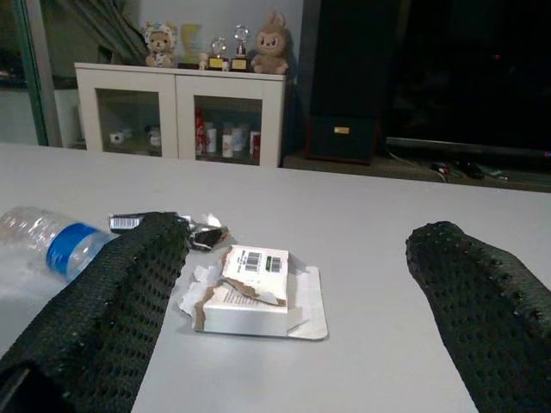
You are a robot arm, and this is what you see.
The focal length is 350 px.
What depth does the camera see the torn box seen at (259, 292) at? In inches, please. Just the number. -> 10.7
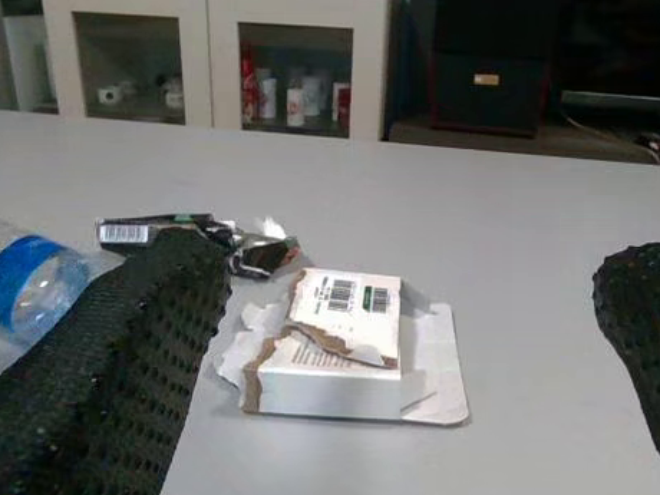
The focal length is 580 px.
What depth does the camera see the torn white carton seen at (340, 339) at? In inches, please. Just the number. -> 10.9
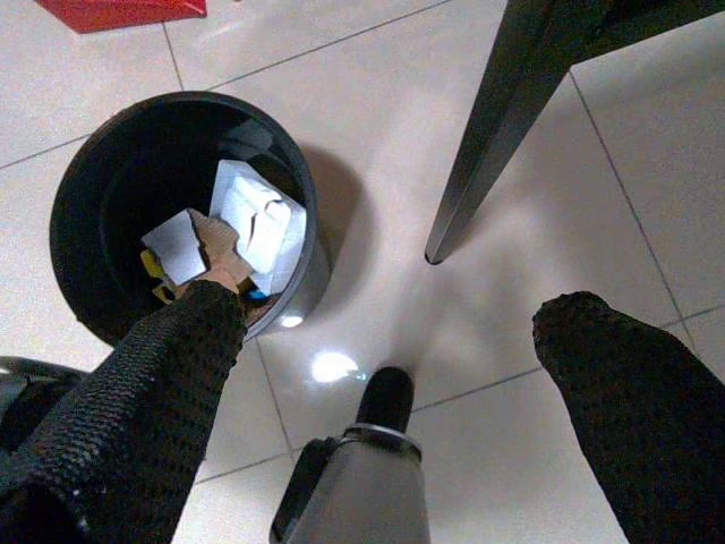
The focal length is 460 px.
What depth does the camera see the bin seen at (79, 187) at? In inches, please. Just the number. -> 17.7
